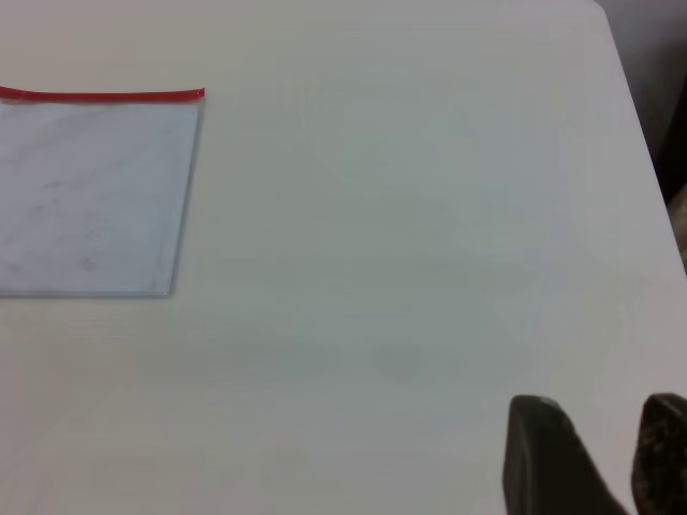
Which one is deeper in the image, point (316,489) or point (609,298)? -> That would be point (609,298).
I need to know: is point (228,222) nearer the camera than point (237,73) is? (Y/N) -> Y
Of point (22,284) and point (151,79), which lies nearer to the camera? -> Point (22,284) is nearer the lens.
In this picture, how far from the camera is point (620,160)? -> I'd say 599mm.
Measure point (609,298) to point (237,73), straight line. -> Just about 414mm.
